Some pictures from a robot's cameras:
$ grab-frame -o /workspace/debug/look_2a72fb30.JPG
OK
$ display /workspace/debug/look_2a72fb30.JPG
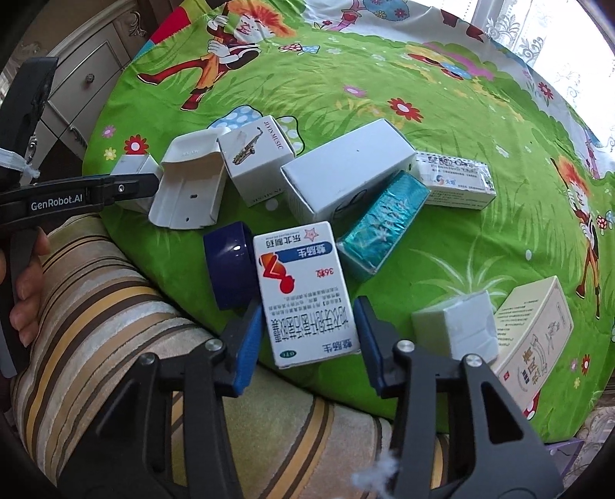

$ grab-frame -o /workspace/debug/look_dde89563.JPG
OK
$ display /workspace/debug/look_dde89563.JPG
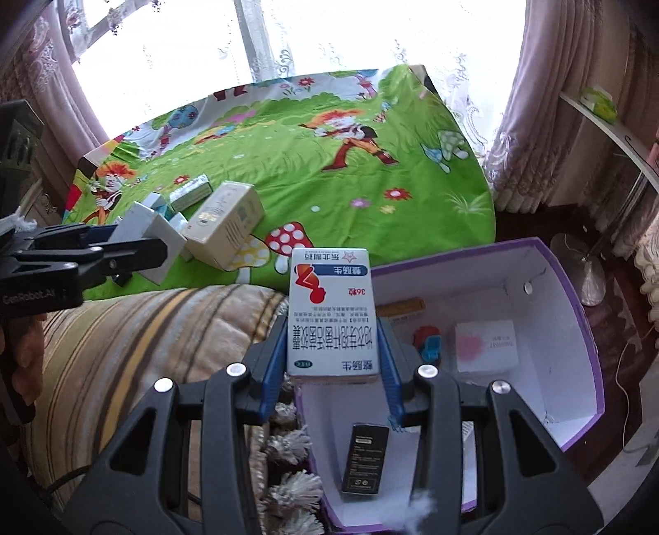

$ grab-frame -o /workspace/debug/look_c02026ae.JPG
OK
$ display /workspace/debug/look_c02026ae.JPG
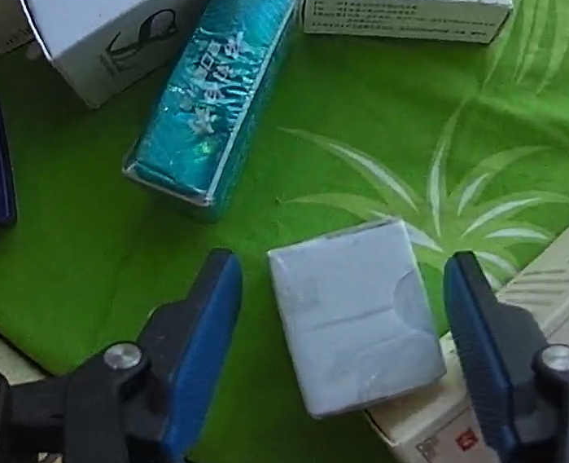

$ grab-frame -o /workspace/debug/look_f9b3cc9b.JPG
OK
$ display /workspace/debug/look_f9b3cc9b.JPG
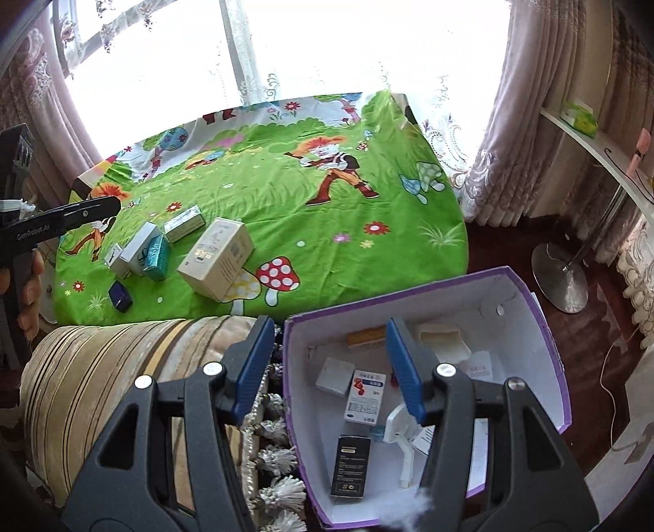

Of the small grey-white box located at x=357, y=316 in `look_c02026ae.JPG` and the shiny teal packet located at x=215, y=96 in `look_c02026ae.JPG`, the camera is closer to the small grey-white box.
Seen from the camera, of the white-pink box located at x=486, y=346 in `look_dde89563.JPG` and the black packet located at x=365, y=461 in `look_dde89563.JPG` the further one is the white-pink box.
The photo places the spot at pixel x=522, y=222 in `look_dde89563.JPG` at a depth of 39.2 in.
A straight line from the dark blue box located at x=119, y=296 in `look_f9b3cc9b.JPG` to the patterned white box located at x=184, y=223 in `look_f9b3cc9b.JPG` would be 6.6 in long.
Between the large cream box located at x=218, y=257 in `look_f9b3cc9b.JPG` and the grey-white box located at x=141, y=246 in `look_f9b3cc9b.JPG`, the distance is 7.1 in.
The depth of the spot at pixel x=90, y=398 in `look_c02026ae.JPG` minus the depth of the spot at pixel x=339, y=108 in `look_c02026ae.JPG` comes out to -3.6 in.
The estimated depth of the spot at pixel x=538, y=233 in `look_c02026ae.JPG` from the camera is 6.2 in.
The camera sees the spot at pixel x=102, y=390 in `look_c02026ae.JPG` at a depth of 3.0 in.
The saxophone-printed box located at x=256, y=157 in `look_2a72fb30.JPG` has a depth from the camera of 5.2 in.
